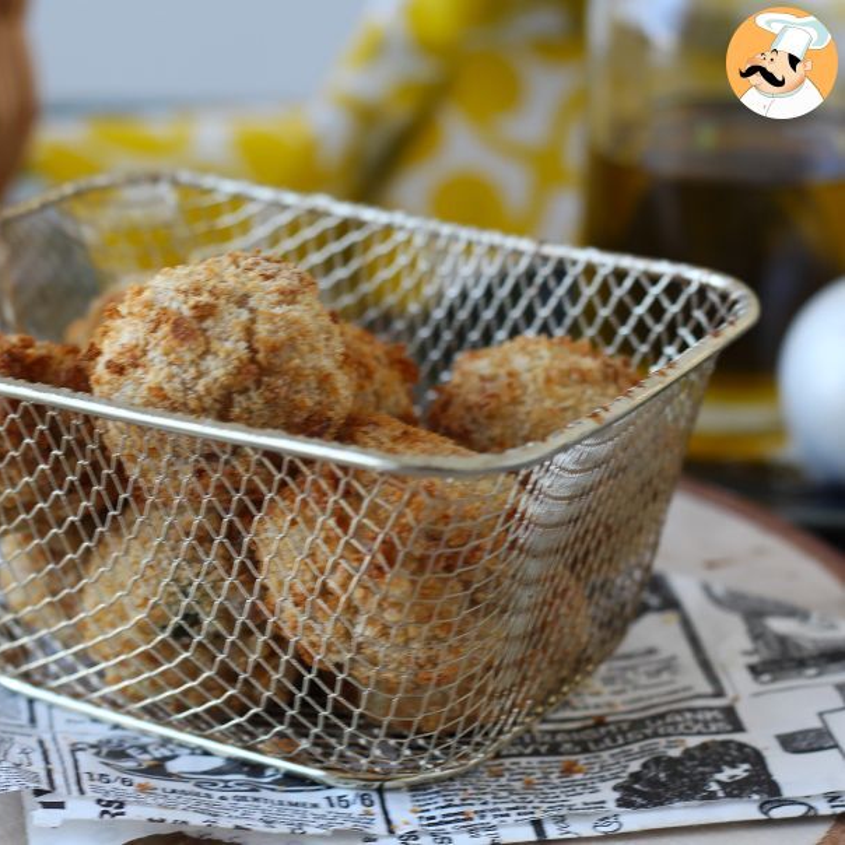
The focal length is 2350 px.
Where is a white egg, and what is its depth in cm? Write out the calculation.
Location: (816, 384)
Endpoints: (816, 477), (820, 291)
Apparent size = sqrt((820 - 816)^2 + (477 - 291)^2) = 186 px
Real size ≈ 3.9 cm
Depth = focal length * real size / apparent size = 2350 * 3.9 / 186 = 49.3 cm
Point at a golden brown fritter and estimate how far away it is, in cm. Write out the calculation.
Location: (413, 589)
Endpoints: (284, 488), (544, 687)
Apparent size = sqrt((544 - 284)^2 + (687 - 488)^2) = 327 px
Real size ≈ 4.8 cm
Depth = focal length * real size / apparent size = 2350 * 4.8 / 327 = 34.5 cm
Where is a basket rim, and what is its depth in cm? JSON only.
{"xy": [267, 435], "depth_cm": 33.2}
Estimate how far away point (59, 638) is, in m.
0.385
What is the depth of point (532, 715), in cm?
37.6
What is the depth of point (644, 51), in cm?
53.8
